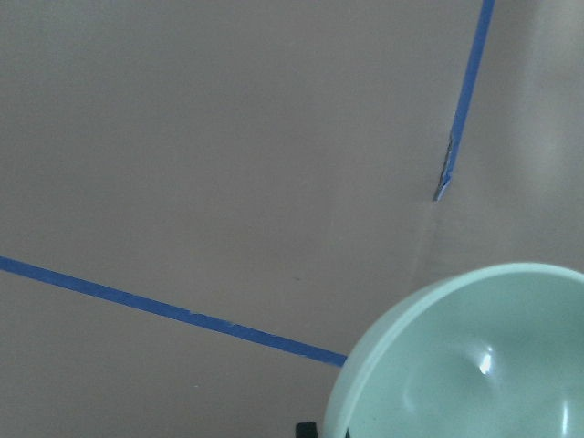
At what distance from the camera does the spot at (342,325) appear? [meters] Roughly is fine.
0.37 meters
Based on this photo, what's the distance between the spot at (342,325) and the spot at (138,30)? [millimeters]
310 millimeters
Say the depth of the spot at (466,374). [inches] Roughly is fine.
8 inches
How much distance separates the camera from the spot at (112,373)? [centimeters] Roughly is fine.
34 centimeters
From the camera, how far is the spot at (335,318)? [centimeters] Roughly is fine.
37 centimeters
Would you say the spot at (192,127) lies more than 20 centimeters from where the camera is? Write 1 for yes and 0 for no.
1
